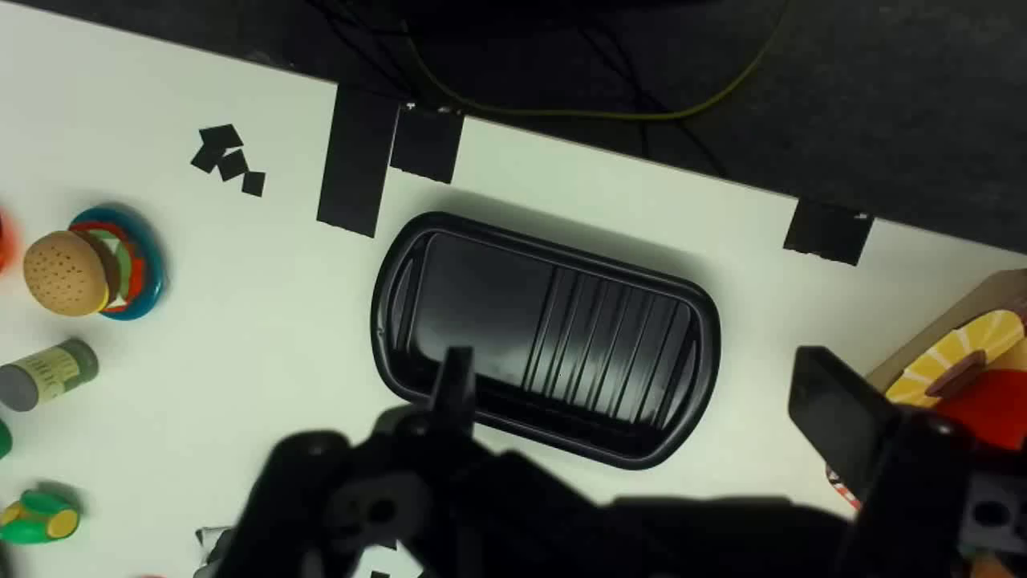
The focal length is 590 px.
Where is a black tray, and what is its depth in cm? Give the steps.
Location: (590, 331)
Edge pixels: (374, 295), (711, 390)
Apparent size = √((711 − 374)² + (390 − 295)²) = 350 px
True size ≈ 25.5 cm
Distance = focal length × true size ÷ apparent size = 590 × 25.5 ÷ 350 = 43.0 cm
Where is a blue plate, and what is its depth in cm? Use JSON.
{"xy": [105, 213], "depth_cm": 49.4}
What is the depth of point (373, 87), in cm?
120.0
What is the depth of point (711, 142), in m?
1.11
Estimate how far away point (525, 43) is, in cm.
112.6
